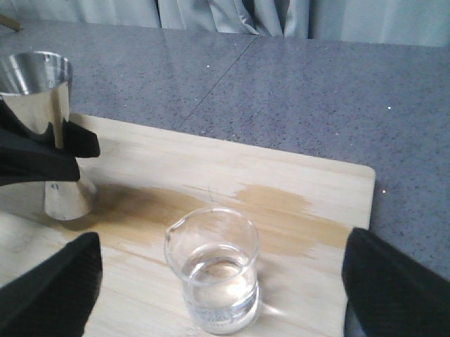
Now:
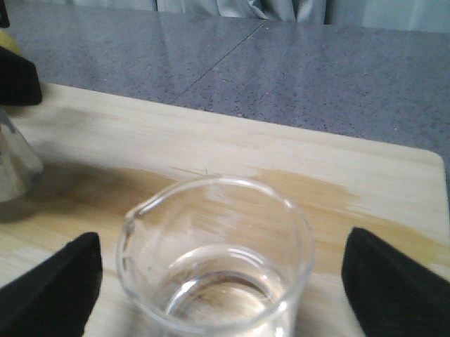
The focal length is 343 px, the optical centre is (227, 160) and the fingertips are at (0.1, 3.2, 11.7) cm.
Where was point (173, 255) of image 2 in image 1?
[190, 249]
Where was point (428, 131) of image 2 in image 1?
[376, 145]
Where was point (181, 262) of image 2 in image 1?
[195, 253]
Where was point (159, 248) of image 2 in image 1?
[183, 247]
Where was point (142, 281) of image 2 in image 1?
[176, 264]
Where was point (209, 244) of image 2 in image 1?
[209, 243]
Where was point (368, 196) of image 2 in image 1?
[317, 202]
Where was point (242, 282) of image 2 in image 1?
[230, 262]
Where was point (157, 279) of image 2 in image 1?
[183, 262]
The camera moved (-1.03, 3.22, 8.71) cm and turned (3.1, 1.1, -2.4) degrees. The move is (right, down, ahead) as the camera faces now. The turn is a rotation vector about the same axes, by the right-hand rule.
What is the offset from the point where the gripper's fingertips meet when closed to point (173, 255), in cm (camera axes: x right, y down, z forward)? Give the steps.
Same point in image 1: (190, 249)
Lens distortion: small, but the parallax is too slight for a reliable depth
Depth ≈ 14.4 cm
Right of the camera = (x − centre x) × depth ÷ focal length = (173 − 227) × 14.4 ÷ 343 = -2.3 cm
Down from the camera = (y − centre y) × depth ÷ focal length = (255 − 160) × 14.4 ÷ 343 = 4.0 cm
From the fingertips = (right, down, depth) − fingertips = (-2.3, 4.0, 14.4) − (0.1, 3.2, 11.7) = (-2.4, 0.8, 2.7) cm
If I closed now, would that point be between the fingertips? no
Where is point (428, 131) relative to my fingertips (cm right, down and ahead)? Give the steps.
Same point in image 1: (376, 145)
Lens distortion: small
Corrected for the turn = (376, 145) rotated by (-3.1, -1.1, 2.4) degrees = (368, 170)
Shift in x = 368 − 428 = -60 px
Pixels from centre = 368 − 227 = 141 px
Depth = (focal length × move right − pixels from centre × move ahead) ÷ shift = (343 × (-1.03) − 141 × 8.71) ÷ (-60) = (-353.29 − 1228.11) ÷ (-60) = -1581.4 ÷ (-60) = 26.4 cm
Right of the camera ≈ 15.3 cm
Down from the camera ≈ -2.2 cm
From the fingertips = (right, down, depth) − fingertips = (15.3, -2.2, 26.4) − (0.1, 3.2, 11.7) = (15.2, -5.4, 14.7) cm
If I closed now, would that point be between the fingertips? no
